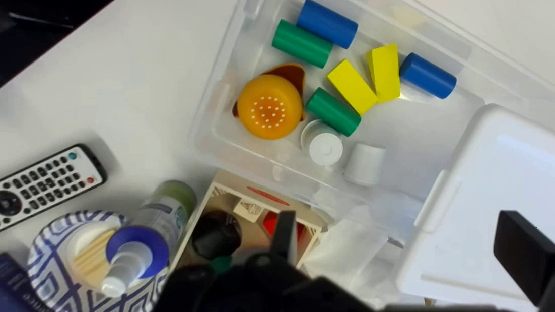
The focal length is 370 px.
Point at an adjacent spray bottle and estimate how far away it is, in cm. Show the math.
Pixel: (142, 247)
Opposite edges: (127, 221), (168, 260)
Span in the image = √((168 − 127)² + (260 − 221)²) = 57 px
Physical span ≈ 4.8 cm
Depth = focal length × physical span / span in the image = 370 × 4.8 / 57 = 31.2 cm
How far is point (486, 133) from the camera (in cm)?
33.6
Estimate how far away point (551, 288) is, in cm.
9.4
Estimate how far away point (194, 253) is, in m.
0.431
